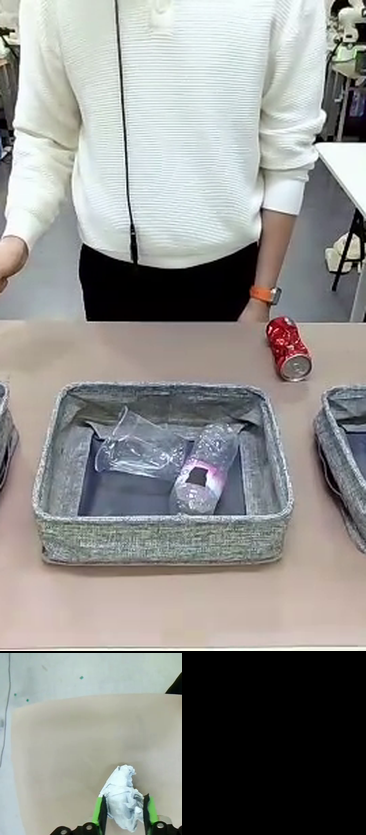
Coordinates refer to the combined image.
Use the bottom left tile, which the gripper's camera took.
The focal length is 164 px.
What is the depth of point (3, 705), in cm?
102.2
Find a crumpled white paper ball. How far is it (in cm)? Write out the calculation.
Location: (122, 797)
Edge pixels: (113, 772), (132, 832)
Span in pixels = √((132 − 113)² + (832 − 772)²) = 63 px
Physical span ≈ 6.1 cm
Distance from the camera = focal length × physical span ÷ span in pixels = 164 × 6.1 ÷ 63 = 15.9 cm
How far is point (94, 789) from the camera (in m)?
0.175
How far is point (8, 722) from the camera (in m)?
1.036
